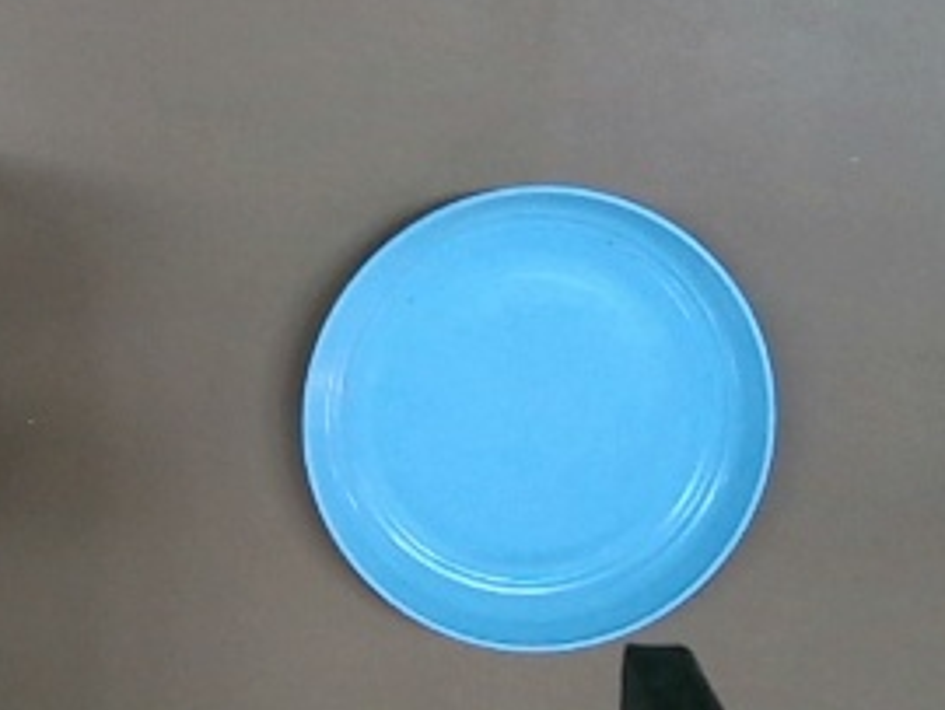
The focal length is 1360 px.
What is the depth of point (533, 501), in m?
0.58
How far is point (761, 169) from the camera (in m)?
0.58
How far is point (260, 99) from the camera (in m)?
0.57
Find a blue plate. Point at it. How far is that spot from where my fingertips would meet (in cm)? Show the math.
Where the fingertips would meet: at (230, 681), depth: about 16.4 cm
Blue plate: at (540, 414), depth: about 58.1 cm
Forward = object depth - fingertip depth = 58.1 - 16.4 = 41.7 cm
Right of the fingertips: about 10.7 cm
Down from the fingertips: about 4.3 cm
Total distance = sqrt(forward^2 + right^2 + down^2) = sqrt(41.7^2 + 10.7^2 + 4.3^2) = 43.3 cm
